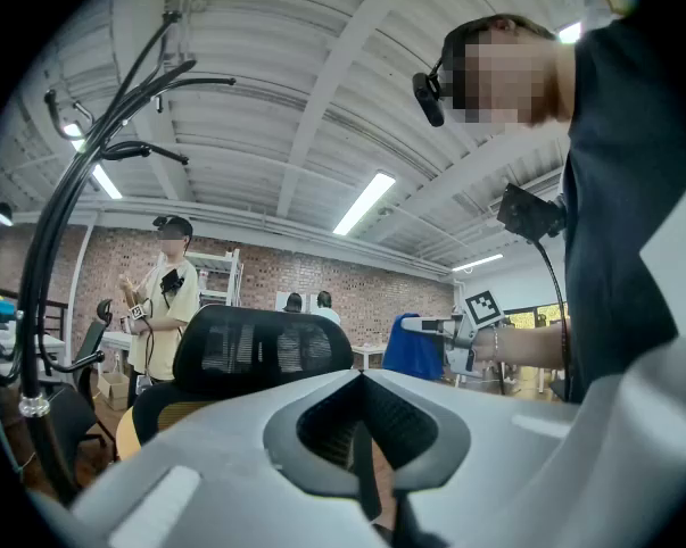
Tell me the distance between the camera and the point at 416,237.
Estimated at 319 cm.
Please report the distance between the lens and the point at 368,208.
Approximately 185 cm.
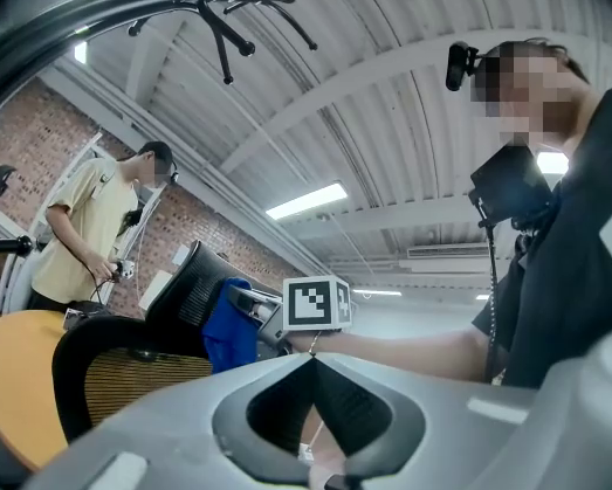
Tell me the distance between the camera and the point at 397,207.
Estimated at 228 cm.
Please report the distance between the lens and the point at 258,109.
Approximately 173 cm.
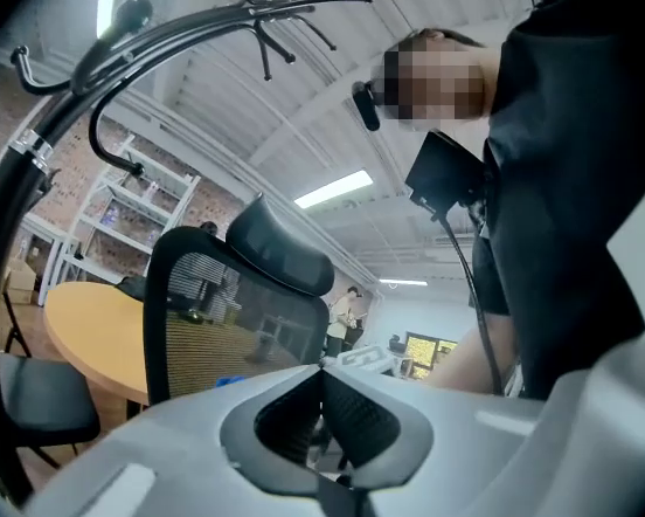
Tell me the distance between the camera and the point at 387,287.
Estimated at 479 cm.
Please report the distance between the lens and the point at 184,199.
Approximately 166 cm.
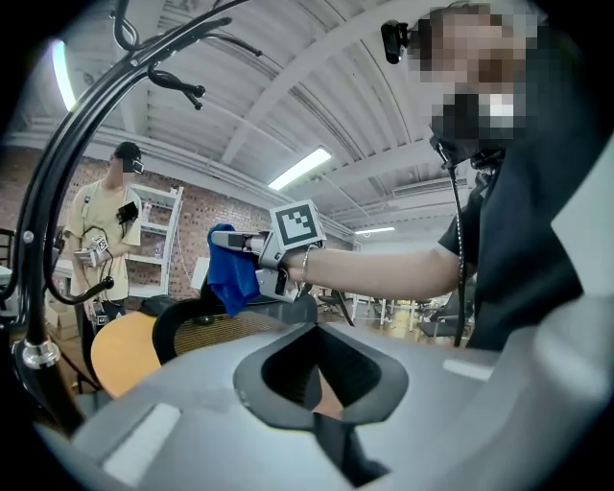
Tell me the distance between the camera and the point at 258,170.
Estimated at 257 cm.
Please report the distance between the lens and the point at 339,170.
Approximately 244 cm.
